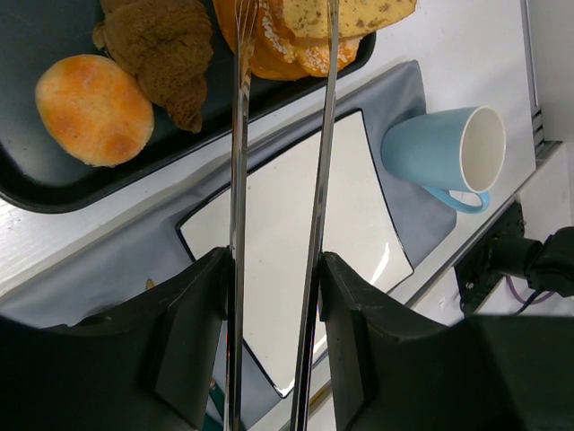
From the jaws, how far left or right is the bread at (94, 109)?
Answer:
11.2 centimetres to the left
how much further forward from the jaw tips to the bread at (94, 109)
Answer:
approximately 10.2 centimetres
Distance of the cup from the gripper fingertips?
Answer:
approximately 24.6 centimetres
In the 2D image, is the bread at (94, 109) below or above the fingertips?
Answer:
above
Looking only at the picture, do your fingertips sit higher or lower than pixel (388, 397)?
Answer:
higher
